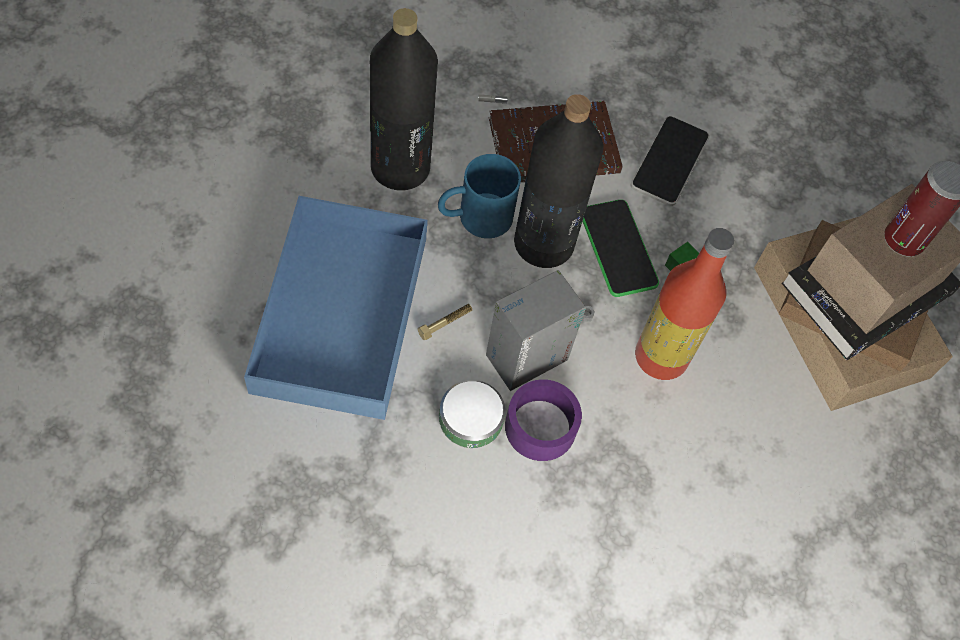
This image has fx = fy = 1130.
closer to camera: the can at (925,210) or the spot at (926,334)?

can at (925,210)

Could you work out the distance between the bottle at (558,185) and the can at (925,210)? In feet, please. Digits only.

1.4

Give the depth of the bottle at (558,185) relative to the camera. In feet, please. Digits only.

4.7

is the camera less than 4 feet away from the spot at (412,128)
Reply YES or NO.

NO

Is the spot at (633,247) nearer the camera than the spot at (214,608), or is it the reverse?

spot at (214,608)

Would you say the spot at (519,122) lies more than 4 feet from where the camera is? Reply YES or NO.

YES

